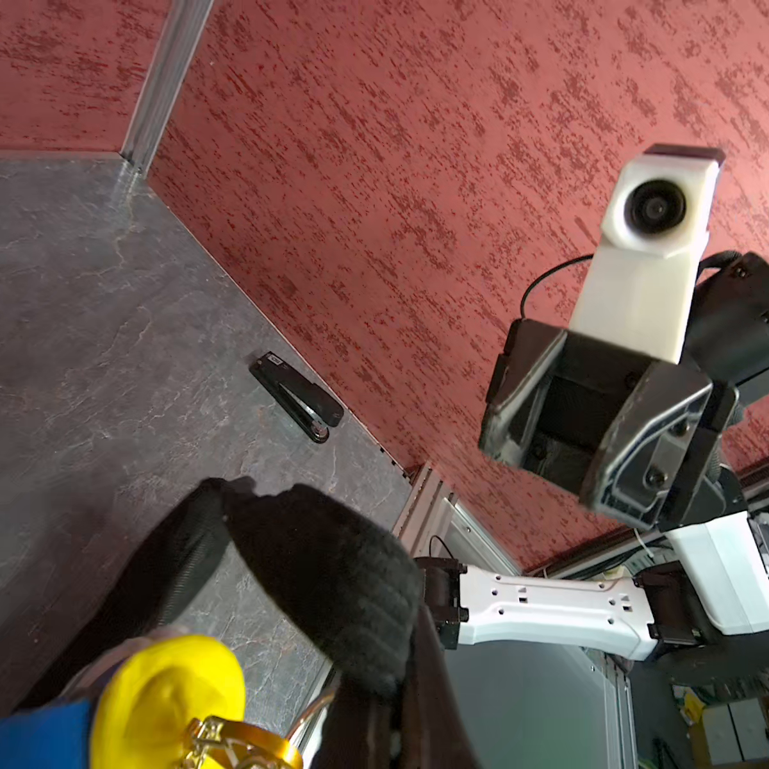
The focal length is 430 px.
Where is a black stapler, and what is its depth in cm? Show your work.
Position in the image: (295, 406)
Opposite edges: (261, 356), (331, 427)
Apparent size = √((331 - 261)² + (427 - 356)²) = 100 px
True size ≈ 14.3 cm
Depth = focal length · true size / apparent size = 430 · 14.3 / 100 = 61.5 cm
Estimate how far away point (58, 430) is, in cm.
43.5
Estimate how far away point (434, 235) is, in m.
0.643
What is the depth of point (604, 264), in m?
0.191
